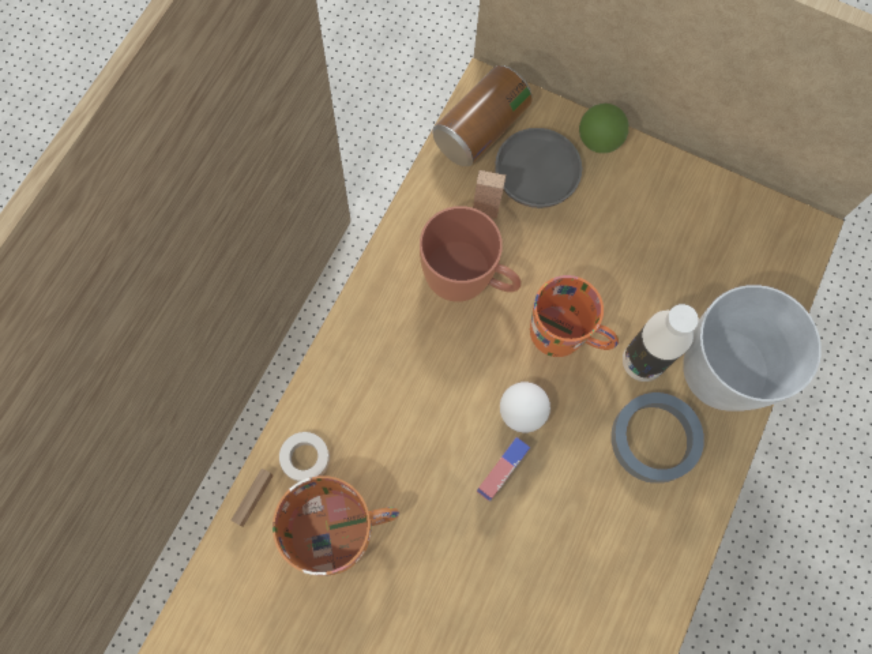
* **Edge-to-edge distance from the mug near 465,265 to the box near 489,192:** 31 mm
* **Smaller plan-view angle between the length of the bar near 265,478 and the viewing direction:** 23°
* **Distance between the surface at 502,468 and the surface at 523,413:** 65 mm
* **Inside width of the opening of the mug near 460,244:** 88 mm
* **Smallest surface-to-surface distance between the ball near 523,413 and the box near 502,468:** 9 mm
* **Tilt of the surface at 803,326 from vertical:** 3°
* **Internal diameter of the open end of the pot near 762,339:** 125 mm
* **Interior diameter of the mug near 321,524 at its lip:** 93 mm
